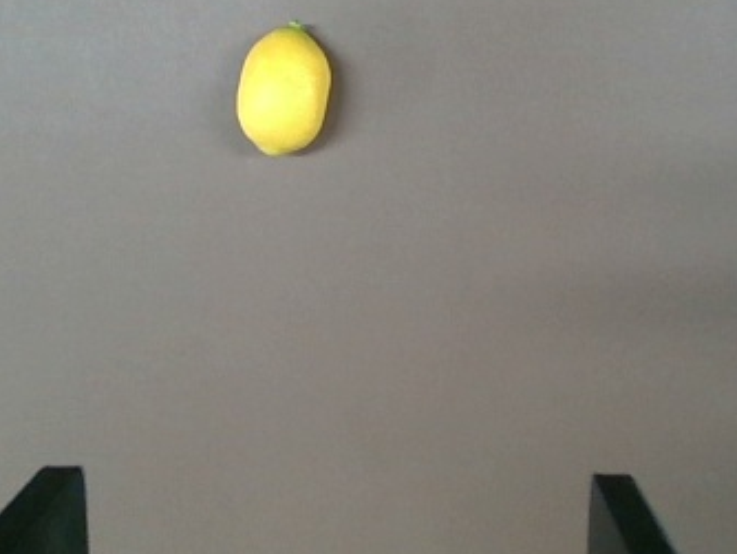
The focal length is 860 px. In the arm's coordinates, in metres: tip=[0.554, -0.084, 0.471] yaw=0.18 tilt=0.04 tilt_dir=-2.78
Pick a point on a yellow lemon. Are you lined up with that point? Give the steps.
Yellow lemon: at (285, 78)
Where the gripper would land: (404, 215)
Error right in the picture ≈ -0.076 m
Error up in the picture ≈ 0.101 m
Picture right, in the arm's axes = (cos(yaw), sin(yaw)) = (cos(0.18), sin(0.18)) = (0.984, 0.179)
Picture up, in the arm's axes = (-sin(yaw), cos(yaw)) = (-0.179, 0.984)
Move = error right * picture right + error up * picture up = -0.076 * (0.984, 0.179) + 0.101 * (-0.179, 0.984) = (-0.093, 0.086) m
New position = tip + move = (0.554, -0.084) + (-0.093, 0.086) = (0.461, 0.002) m
Length of the move = sqrt((-0.093)^2 + 0.086^2) = 0.127 m
Lined up (within 0.02 m)? 0.127 >= 0.02, so no
